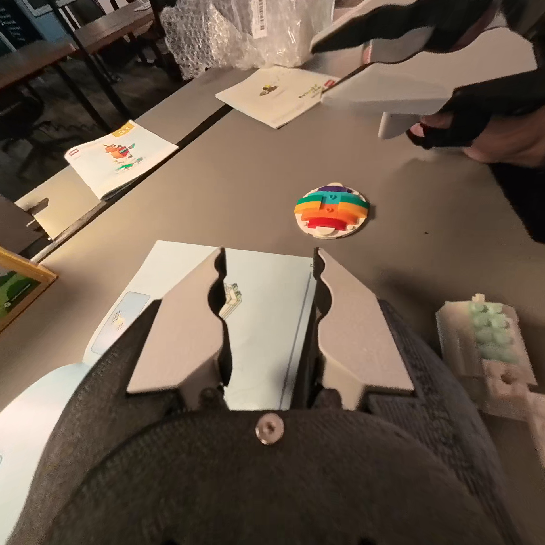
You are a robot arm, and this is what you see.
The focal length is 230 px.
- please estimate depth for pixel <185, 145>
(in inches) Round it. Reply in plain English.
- Along the camera's viewing axis, pixel <185, 145> is 13 inches out.
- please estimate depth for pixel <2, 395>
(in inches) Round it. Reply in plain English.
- Along the camera's viewing axis, pixel <2, 395> is 7 inches out.
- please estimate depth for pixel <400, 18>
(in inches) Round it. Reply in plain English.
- Along the camera's viewing axis, pixel <400, 18> is 5 inches out.
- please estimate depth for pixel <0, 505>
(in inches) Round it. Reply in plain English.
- Along the camera's viewing axis, pixel <0, 505> is 5 inches out.
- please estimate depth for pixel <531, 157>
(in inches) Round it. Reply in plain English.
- Along the camera's viewing axis, pixel <531, 157> is 7 inches out.
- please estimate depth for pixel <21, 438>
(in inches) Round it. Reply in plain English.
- Along the camera's viewing axis, pixel <21, 438> is 5 inches out.
